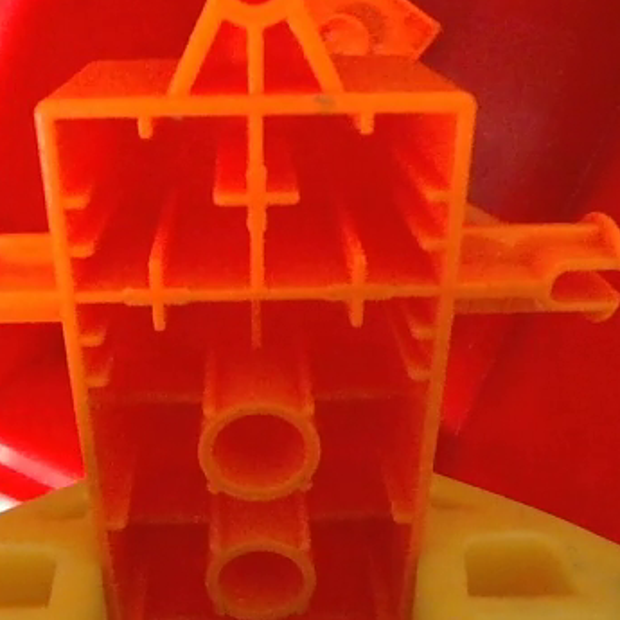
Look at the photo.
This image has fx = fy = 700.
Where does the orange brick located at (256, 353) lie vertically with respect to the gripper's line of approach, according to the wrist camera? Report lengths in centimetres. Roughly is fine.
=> Up: 3 cm.
